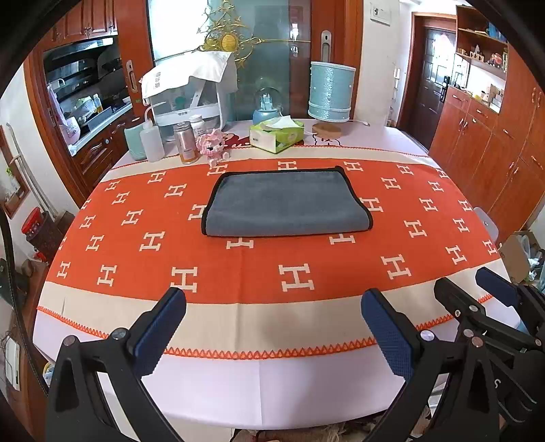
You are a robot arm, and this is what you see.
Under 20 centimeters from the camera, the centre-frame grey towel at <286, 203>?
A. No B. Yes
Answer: A. No
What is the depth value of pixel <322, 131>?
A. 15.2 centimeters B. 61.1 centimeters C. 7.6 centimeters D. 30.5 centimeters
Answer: B. 61.1 centimeters
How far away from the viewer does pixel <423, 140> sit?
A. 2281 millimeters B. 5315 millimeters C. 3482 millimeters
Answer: A. 2281 millimeters
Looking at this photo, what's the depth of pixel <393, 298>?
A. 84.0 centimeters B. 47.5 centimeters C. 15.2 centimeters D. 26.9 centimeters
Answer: D. 26.9 centimeters
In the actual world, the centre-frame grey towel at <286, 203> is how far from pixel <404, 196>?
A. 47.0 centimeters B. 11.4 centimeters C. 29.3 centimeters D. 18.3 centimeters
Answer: C. 29.3 centimeters
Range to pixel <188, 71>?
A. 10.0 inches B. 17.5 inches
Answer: B. 17.5 inches
